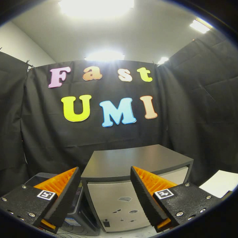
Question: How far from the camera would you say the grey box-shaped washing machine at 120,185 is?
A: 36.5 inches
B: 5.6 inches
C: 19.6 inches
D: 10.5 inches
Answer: D

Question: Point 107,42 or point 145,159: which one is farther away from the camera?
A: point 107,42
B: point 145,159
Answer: A

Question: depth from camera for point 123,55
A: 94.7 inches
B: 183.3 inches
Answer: A

